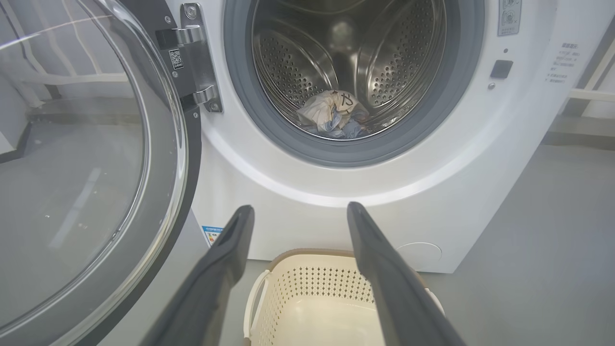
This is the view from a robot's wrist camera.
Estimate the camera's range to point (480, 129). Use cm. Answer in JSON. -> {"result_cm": 33.0}
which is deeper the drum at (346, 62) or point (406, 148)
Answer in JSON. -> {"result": "drum at (346, 62)"}
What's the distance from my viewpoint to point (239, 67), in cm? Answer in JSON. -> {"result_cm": 31.3}
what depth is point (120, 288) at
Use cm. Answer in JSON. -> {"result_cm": 17.5}
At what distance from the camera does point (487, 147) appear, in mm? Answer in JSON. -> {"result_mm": 330}
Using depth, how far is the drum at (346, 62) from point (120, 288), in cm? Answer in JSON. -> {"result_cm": 64.0}
